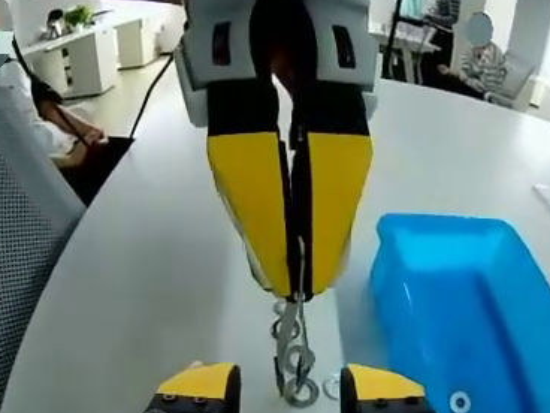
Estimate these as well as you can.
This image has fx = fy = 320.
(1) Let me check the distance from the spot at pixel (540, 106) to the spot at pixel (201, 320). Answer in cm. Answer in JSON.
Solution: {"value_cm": 357.6}
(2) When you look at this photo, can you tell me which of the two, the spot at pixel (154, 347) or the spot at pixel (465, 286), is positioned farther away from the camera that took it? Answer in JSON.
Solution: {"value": "spot at pixel (465, 286)"}
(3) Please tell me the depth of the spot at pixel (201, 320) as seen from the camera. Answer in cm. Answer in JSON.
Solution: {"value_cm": 19.1}
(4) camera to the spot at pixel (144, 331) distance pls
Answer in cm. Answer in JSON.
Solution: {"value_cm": 18.0}
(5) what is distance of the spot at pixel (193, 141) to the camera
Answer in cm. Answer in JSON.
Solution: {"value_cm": 38.6}
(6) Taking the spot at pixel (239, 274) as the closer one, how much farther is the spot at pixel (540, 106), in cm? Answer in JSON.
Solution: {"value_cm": 201.8}
